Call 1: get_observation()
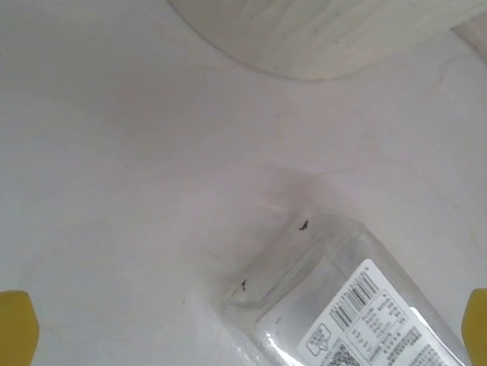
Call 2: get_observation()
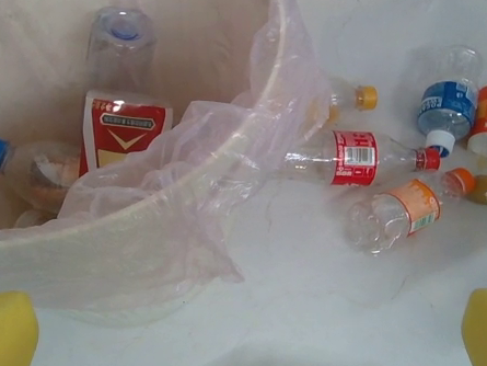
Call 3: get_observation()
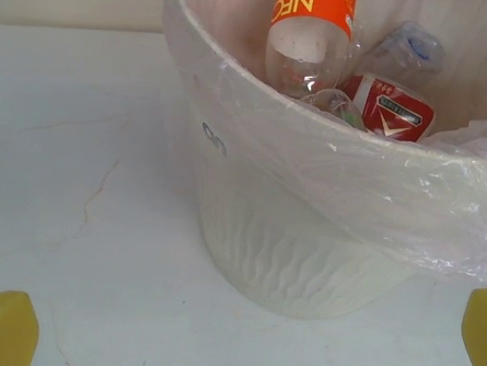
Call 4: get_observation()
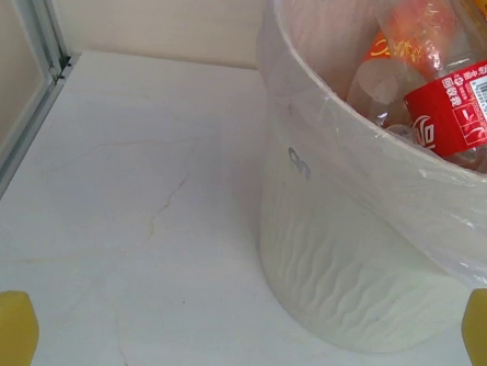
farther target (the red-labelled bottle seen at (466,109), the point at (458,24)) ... The point at (458,24)
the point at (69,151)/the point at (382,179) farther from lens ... The point at (69,151)
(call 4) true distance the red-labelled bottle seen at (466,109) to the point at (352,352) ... 27.3 centimetres
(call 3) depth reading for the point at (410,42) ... 34.9 centimetres
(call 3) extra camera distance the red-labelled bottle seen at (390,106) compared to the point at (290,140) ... 13.9 centimetres
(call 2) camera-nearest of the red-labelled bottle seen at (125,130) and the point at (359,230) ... The red-labelled bottle seen at (125,130)
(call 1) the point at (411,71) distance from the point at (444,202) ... 10.0 centimetres
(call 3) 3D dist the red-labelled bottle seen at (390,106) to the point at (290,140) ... 16.9 centimetres
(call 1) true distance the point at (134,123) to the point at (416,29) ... 15.7 centimetres
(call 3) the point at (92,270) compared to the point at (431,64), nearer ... The point at (431,64)
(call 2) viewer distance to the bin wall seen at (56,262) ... 16.3 centimetres
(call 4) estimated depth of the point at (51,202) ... 49.7 centimetres
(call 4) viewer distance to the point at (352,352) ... 42.4 centimetres
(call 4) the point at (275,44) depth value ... 23.1 centimetres
